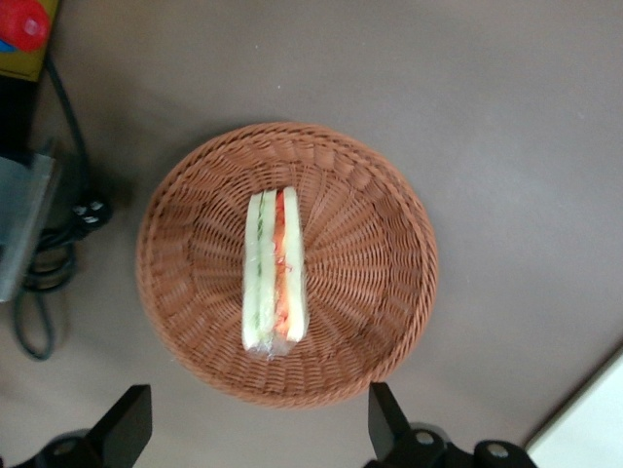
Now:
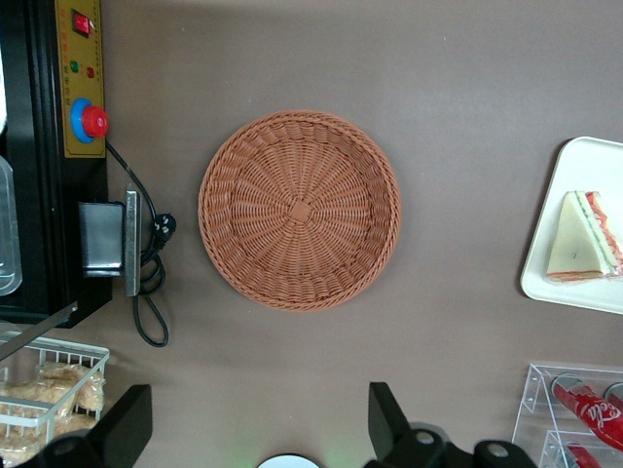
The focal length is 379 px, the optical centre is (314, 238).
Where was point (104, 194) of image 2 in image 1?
[24, 133]
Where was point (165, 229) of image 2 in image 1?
[92, 219]
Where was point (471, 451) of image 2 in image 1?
on the gripper
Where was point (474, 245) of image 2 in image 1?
[491, 388]
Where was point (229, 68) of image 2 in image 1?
[267, 29]
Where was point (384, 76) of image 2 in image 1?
[478, 132]
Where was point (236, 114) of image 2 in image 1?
[252, 98]
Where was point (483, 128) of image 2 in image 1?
[572, 253]
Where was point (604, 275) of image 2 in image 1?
out of view
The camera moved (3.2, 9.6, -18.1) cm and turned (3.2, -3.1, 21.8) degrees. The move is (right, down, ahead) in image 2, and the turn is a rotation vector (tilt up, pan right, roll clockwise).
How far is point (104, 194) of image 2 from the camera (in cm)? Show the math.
Same point in image 1: (24, 133)
Lens distortion: small
With the camera's turn undone = (24, 133) rotated by (-3.2, 3.1, -21.8) degrees = (43, 264)
Parallax in y = 264 - 194 = 70 px
Pixels from centre = 264 - 238 = 26 px
Depth = (focal length * move down - pixels from centre * move ahead) / parallax = (379 * 9.6 - 26 * (-18.1)) / 70 = (3638.4 - (-470.6)) / 70 = 4109 / 70 = 58.7 cm
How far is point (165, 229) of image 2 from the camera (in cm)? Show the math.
Same point in image 1: (92, 219)
Lens distortion: small
With the camera's turn undone = (92, 219) rotated by (-3.2, 3.1, -21.8) degrees = (130, 318)
Parallax in y = 318 - 229 = 89 px
Pixels from centre = 318 - 238 = 80 px
Depth = (focal length * move down - pixels from centre * move ahead) / parallax = (379 * 9.6 - 80 * (-18.1)) / 89 = (3638.4 - (-1448)) / 89 = 5086.4 / 89 = 57.2 cm
